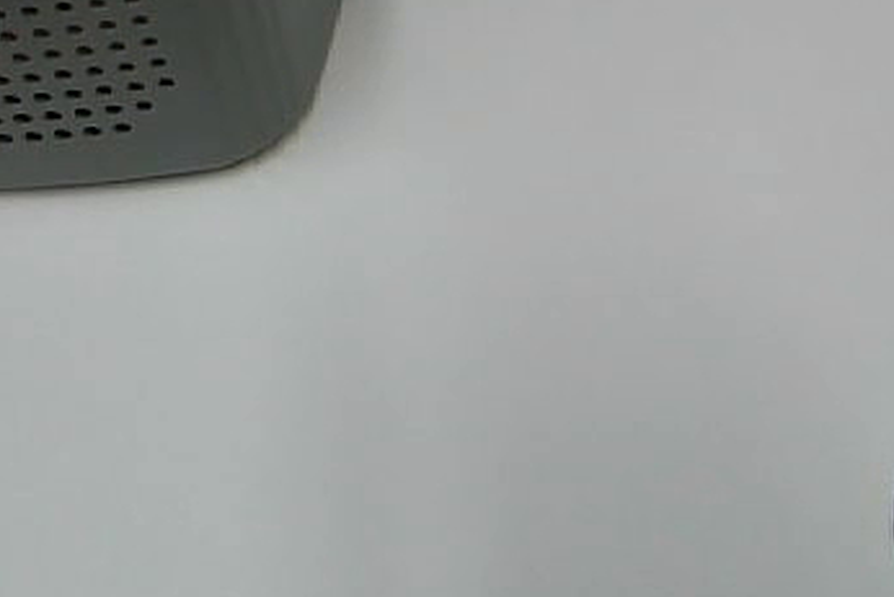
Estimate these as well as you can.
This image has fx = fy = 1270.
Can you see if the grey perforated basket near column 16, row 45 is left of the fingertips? yes
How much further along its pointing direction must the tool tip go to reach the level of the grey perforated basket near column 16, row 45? approximately 27.9 centimeters
